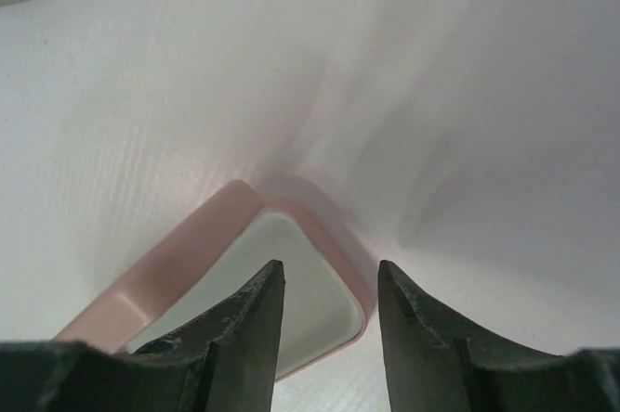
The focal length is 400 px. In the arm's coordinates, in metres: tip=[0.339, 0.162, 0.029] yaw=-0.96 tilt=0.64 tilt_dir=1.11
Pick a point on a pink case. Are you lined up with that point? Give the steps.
Pink case: pixel (189, 251)
Going straight down, the gripper lands at: (348, 247)
Offset right in the picture ≈ -0.026 m
Offset up in the picture ≈ 0.022 m
Picture right, in the arm's axes = (cos(yaw), sin(yaw)) = (cos(-0.96), sin(-0.96)) = (0.574, -0.819)
Picture up, in the arm's axes = (-sin(yaw), cos(yaw)) = (0.819, 0.574)
Move = offset right × picture right + offset up × picture up = -0.026 × (0.574, -0.819) + 0.022 × (0.819, 0.574) = (0.003, 0.034) m
New position = tip + move = (0.339, 0.162) + (0.003, 0.034) = (0.342, 0.196) m
Distance to move = √(0.003² + 0.034²) = 0.034 m
Lined up (within 0.02 m)? 0.034 ≥ 0.02, so no
